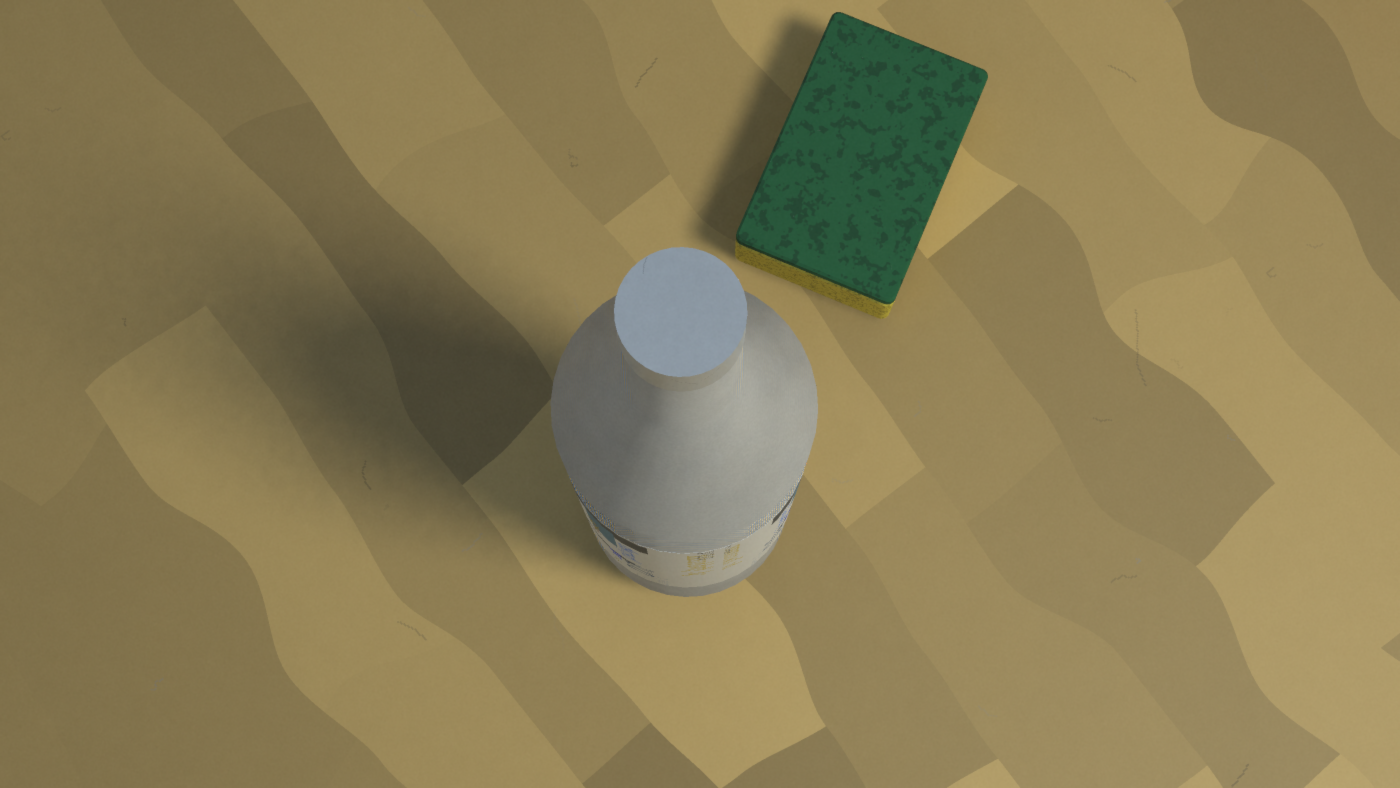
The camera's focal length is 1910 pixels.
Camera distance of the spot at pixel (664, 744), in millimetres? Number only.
707
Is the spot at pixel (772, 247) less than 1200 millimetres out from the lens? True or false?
True
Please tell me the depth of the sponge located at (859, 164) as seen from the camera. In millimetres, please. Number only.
719
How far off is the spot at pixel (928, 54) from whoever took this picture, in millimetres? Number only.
727
